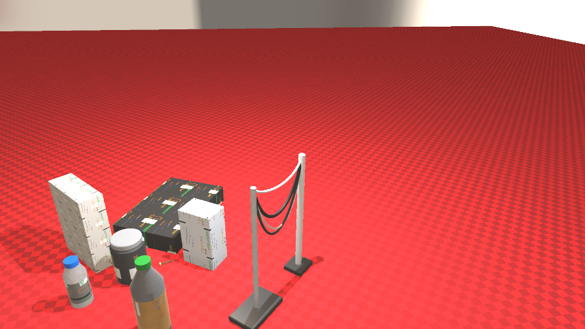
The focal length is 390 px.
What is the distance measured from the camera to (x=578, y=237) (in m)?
1.198

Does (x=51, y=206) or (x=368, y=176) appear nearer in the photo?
(x=51, y=206)

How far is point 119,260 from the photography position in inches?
36.98

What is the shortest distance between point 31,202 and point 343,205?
3.431ft

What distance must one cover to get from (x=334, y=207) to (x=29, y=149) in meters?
1.336

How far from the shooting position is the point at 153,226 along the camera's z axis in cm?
111.1

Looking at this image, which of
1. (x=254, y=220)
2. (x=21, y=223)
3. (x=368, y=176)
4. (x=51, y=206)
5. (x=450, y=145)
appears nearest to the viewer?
(x=254, y=220)

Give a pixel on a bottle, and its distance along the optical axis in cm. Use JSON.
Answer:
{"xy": [77, 282], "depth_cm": 88.2}

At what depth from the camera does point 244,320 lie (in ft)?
2.857

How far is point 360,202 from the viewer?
53.17 inches

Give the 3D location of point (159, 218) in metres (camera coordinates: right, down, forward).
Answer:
(-0.388, 0.157, 1.146)

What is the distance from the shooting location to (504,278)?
3.380 feet

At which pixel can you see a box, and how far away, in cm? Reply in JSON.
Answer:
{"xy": [164, 213], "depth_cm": 117.0}

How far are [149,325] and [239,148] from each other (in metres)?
1.010

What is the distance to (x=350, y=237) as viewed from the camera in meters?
1.175

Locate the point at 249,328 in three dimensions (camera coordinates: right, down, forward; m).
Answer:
(-0.095, 0.356, 0.855)

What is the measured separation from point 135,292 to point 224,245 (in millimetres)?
317

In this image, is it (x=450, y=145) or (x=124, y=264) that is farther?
(x=450, y=145)

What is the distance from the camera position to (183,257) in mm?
1078
